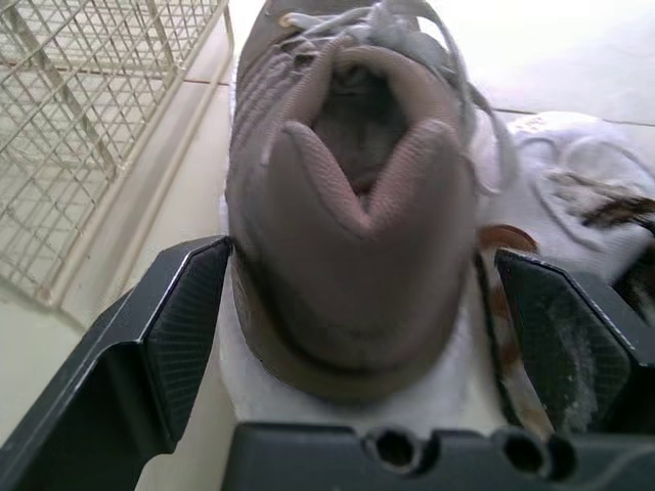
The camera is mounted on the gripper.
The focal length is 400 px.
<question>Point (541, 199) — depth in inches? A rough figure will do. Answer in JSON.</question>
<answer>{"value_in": 7}</answer>
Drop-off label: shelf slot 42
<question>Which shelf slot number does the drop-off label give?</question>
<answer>42</answer>
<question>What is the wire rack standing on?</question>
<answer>A light tiled floor</answer>
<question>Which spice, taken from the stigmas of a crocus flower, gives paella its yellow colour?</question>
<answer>Saffron</answer>
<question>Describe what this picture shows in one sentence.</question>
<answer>A grey-brown lace-up shoe with a thick pale sole is seen from behind between black gripper fingers, with a white shoe to its right and a cream wire rack to its left on a light tiled floor.</answer>
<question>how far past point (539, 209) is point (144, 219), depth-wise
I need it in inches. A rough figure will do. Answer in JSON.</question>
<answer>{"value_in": 1}</answer>
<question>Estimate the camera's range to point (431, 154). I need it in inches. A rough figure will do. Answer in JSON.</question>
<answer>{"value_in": 3}</answer>
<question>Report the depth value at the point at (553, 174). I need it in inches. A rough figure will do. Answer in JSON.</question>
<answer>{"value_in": 7}</answer>
